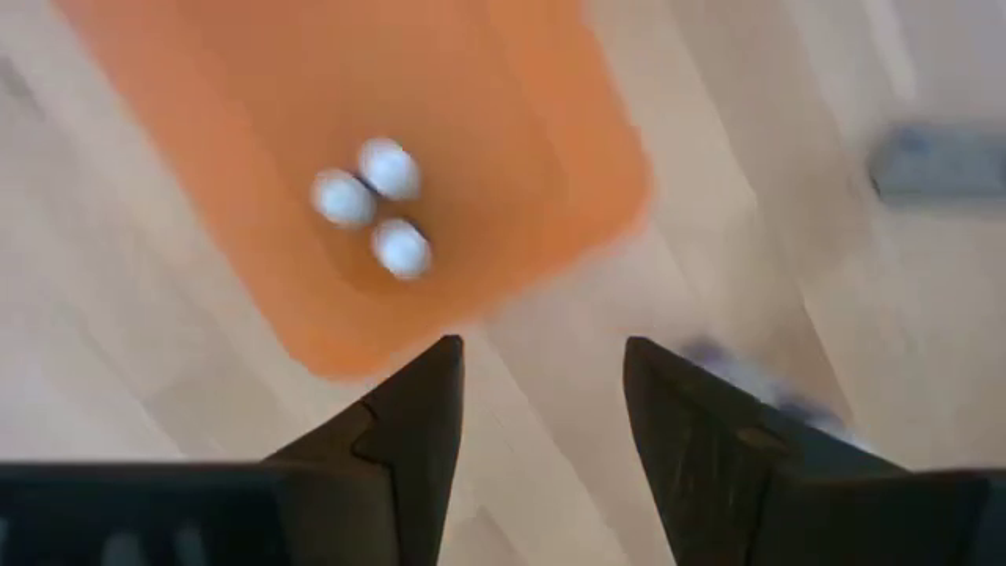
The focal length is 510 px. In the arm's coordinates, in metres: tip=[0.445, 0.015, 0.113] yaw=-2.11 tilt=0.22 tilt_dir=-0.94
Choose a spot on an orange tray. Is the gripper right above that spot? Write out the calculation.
Orange tray: at (260, 80)
Spot straight below the gripper: (504, 285)
Gap right in the picture ≈ -0.097 m
Gap up in the picture ≈ 0.084 m
Picture right, in the arm's axes = (cos(yaw), sin(yaw)) = (cos(-2.11), sin(-2.11)) = (-0.513, -0.858)
Picture up, in the arm's axes = (-sin(yaw), cos(yaw)) = (0.858, -0.513)
Move = gap right × picture right + gap up × picture up = -0.097 × (-0.513, -0.858) + 0.084 × (0.858, -0.513) = (0.122, 0.040) m
Target = tip + move = (0.445, 0.015) + (0.122, 0.040) = (0.567, 0.055) m
Length of the move = √(0.122² + 0.040²) = 0.128 m
Lined up (within 0.02 m)? 0.128 ≥ 0.02, so no
